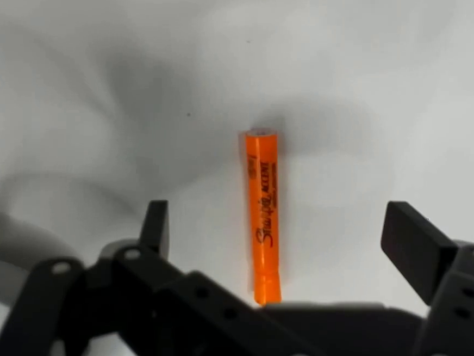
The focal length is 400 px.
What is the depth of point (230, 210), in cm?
25.9
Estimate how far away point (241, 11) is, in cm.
21.8
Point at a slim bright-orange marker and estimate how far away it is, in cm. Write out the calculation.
Pixel: (264, 212)
Opposite edges: (248, 218), (278, 217)
Size in the image = sqrt((278 - 248)^2 + (218 - 217)^2) = 30 px
Actual size: about 1.8 cm
Distance from the camera = focal length * actual size / size in the image = 400 * 1.8 / 30 = 24.0 cm
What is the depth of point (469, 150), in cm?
25.2
